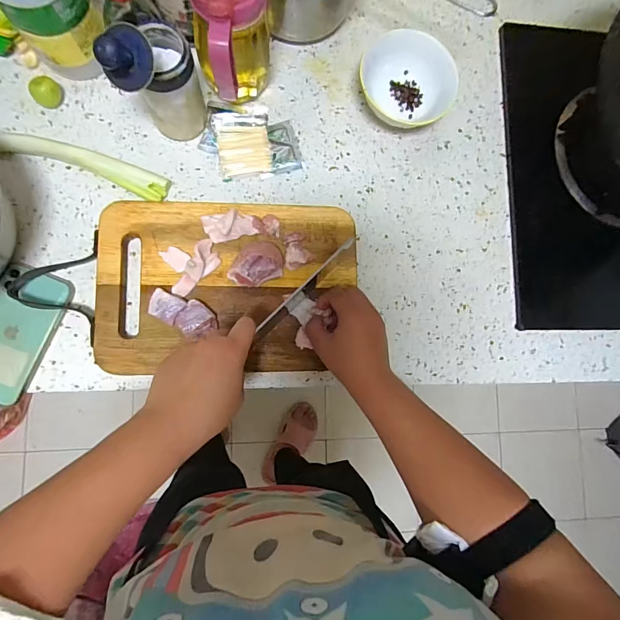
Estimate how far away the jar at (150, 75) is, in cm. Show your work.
Opposite edges: (105, 29), (204, 128)
Physical span ~ 14.8 cm
Span in the image = sqrt((204 - 105)**2 + (128 - 29)**2) = 140 px
Focal length ~ 380 px
Depth = focal length * physical span / span in the image = 380 * 14.8 / 140 = 40.2 cm
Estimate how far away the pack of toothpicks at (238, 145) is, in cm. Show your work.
Opposite edges: (230, 111), (230, 180)
Physical span ~ 8.7 cm
Span in the image = 180 - 111 = 69 px
Depth = focal length * physical span / span in the image = 380 * 8.7 / 69 = 47.9 cm
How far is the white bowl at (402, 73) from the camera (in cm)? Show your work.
Opposite edges: (407, 29), (407, 129)
Physical span ~ 13.2 cm
Span in the image = 129 - 29 = 100 px
Depth = focal length * physical span / span in the image = 380 * 13.2 / 100 = 50.2 cm
